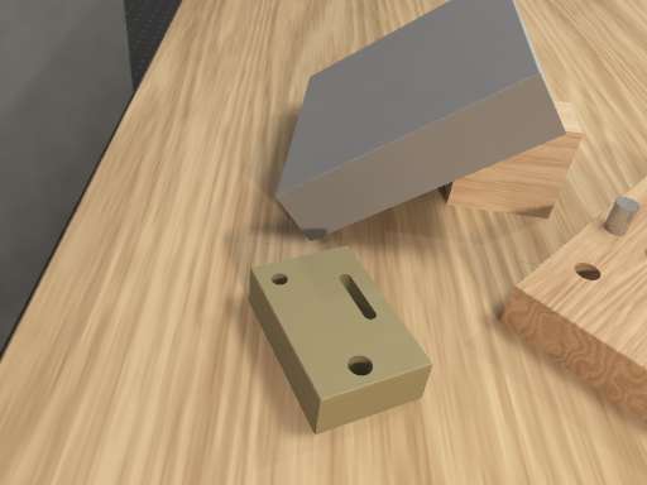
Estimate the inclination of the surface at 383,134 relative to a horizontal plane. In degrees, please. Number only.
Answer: 38
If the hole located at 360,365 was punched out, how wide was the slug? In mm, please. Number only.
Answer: 12
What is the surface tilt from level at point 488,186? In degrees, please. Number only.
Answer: 90
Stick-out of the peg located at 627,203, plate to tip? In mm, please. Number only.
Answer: 19
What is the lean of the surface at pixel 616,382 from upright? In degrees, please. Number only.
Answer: 0
